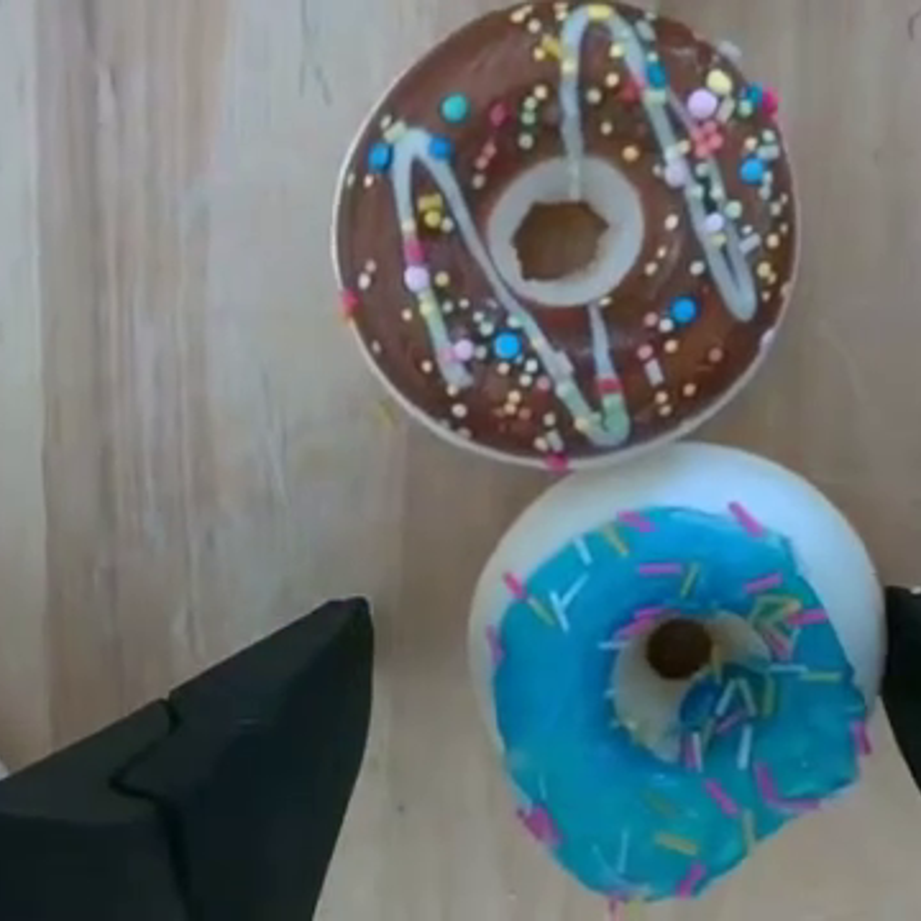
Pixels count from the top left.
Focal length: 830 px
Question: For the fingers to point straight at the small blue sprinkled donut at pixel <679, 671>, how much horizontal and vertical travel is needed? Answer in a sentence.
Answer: Move 0.006 m right and 0.003 m down to align with the small blue sprinkled donut at pixel <679, 671>.

